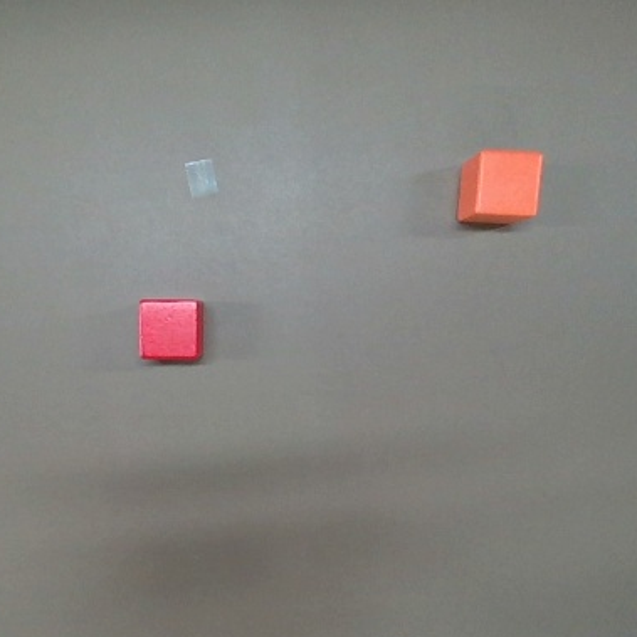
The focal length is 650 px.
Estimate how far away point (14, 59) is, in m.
0.548
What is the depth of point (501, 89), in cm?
54.3
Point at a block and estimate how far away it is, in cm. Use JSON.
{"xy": [498, 180], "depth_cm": 50.8}
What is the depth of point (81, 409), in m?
0.597
